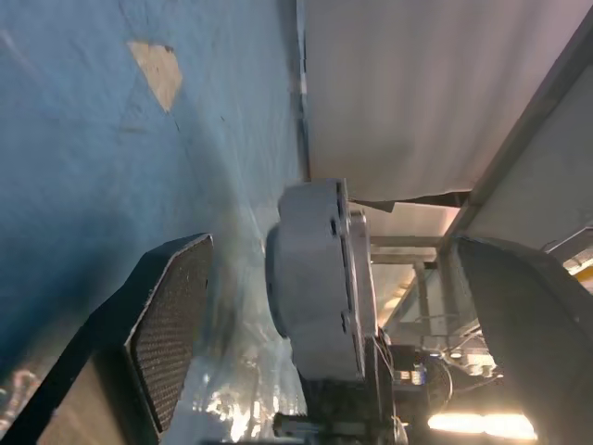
<question>For the log: distance between the surface at (533,44) and the surface at (378,67)? Use a full sentence.</question>
<answer>In the real scene, the surface at (533,44) and the surface at (378,67) are separated by 25.0 centimeters, point to point.</answer>
<question>Tell me the distance between the camera and the surface at (476,171). Use a full sentence.</question>
<answer>The camera's distance to the surface at (476,171) comes out to 84.3 centimeters.</answer>
<question>How far does the camera sit from the surface at (96,274)? Use a full sentence.</question>
<answer>From the viewpoint of this photo, the surface at (96,274) is 9.1 centimeters away.</answer>
<question>Say the depth of the surface at (551,346). Use a full sentence.</question>
<answer>Looking through the camera, the surface at (551,346) is about 6.6 centimeters away.</answer>
<question>Find the depth of the surface at (533,44). Use a full sentence.</question>
<answer>The surface at (533,44) has a depth from the camera of 59.1 centimeters.</answer>
